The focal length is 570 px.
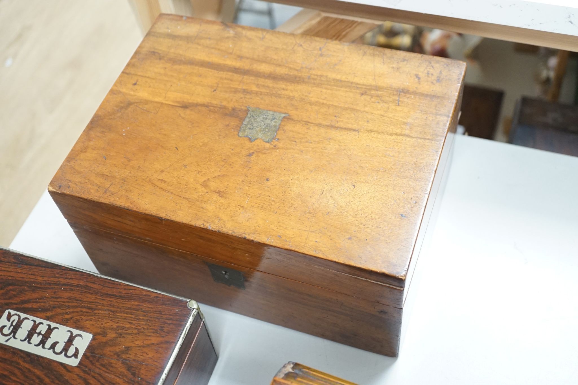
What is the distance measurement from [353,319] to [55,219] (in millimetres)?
573

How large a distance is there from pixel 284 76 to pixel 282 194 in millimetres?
214

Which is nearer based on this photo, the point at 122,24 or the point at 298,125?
the point at 298,125

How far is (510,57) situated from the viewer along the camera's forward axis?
190cm

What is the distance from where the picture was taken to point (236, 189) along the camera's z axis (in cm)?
74

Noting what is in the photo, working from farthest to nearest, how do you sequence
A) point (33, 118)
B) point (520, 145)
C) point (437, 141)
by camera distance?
1. point (33, 118)
2. point (520, 145)
3. point (437, 141)

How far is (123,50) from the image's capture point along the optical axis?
175cm

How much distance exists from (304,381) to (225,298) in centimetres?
26

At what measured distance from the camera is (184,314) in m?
0.69

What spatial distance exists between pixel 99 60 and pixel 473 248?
1243 millimetres

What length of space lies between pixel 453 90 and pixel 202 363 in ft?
1.69

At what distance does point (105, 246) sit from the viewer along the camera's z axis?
0.84 m

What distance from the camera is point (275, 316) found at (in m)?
0.85

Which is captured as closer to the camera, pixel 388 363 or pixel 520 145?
pixel 388 363

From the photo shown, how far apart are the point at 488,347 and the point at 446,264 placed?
0.14 meters

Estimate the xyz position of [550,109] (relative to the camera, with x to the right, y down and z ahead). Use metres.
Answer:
(0.62, -0.19, 1.34)

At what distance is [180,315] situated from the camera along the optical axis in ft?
2.26

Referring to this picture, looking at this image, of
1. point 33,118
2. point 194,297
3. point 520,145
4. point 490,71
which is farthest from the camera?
point 490,71

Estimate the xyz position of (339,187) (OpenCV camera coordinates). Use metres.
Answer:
(0.06, -0.01, 0.73)

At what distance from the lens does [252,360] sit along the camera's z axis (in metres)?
0.84

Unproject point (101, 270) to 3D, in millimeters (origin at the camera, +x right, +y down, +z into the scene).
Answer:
(-302, 126, 915)

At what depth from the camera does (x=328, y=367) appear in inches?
32.3
